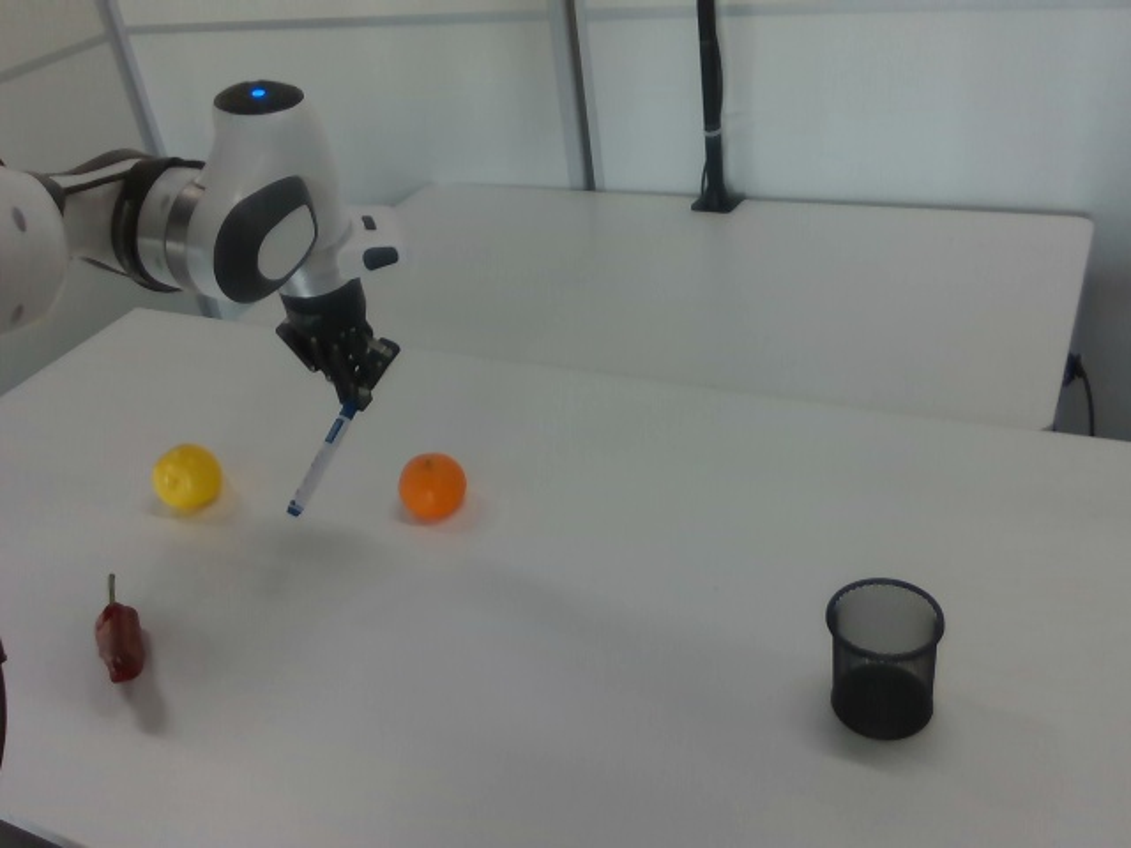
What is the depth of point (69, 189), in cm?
80.4
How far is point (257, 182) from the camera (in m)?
0.83
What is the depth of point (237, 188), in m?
0.82
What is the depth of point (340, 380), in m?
1.10
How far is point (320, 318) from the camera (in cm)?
99.0
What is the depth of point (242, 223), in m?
0.82
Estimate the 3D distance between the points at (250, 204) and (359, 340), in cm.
22.5
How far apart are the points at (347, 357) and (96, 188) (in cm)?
29.0
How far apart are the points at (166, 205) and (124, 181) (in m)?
0.05
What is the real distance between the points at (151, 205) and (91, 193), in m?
0.04
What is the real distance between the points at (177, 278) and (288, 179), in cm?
11.8
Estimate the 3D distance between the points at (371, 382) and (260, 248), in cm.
25.9
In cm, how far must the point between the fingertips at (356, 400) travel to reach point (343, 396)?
1.5
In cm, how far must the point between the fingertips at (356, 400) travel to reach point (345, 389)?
1.8
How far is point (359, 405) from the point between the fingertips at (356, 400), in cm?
1.9
